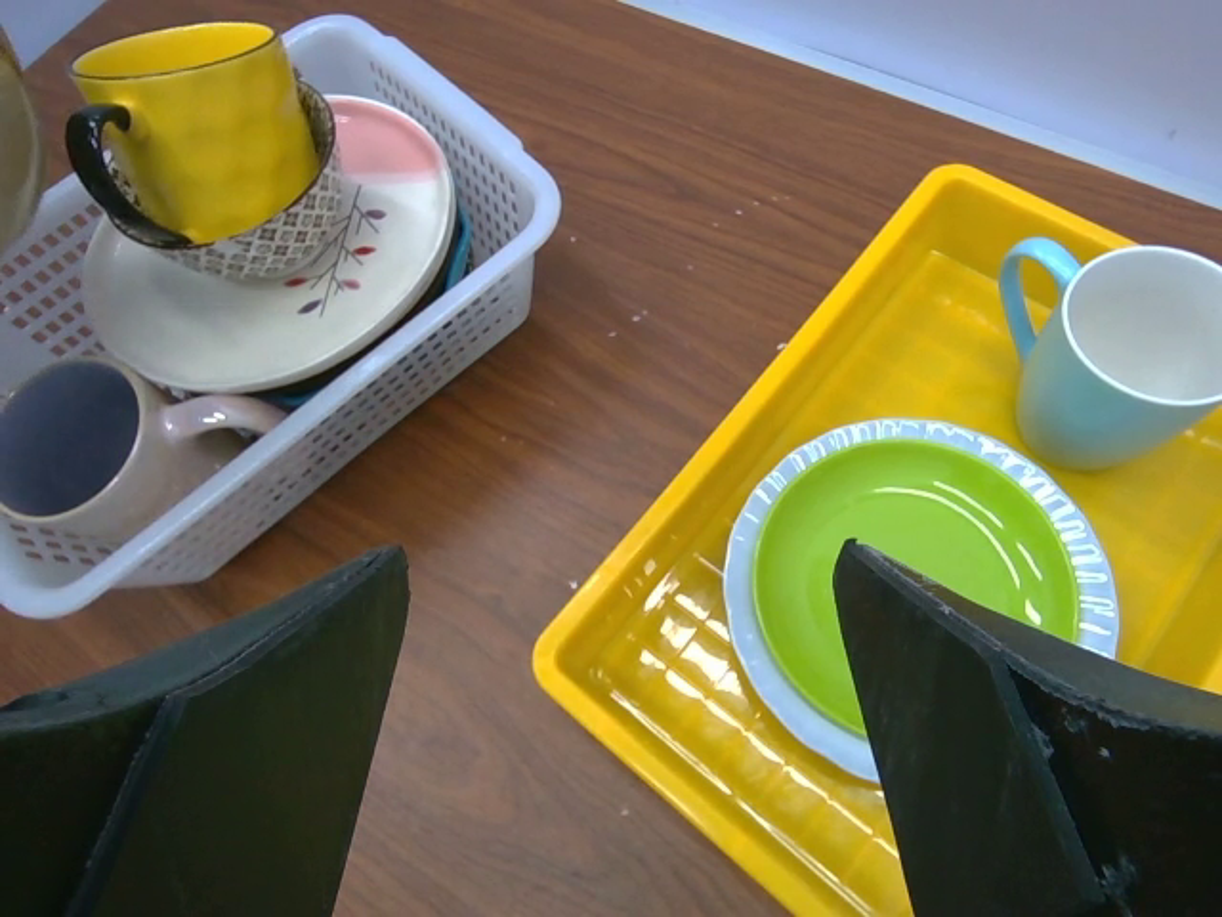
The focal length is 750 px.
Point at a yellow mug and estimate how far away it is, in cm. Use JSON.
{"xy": [197, 113], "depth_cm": 30.9}
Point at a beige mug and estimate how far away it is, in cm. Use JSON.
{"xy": [100, 453], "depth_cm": 36.2}
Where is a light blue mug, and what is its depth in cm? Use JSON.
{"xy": [1114, 396], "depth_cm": 32.6}
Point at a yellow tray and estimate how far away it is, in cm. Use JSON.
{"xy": [905, 342], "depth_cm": 45.3}
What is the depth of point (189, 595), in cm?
45.6
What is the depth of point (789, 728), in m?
0.344
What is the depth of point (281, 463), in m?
0.391
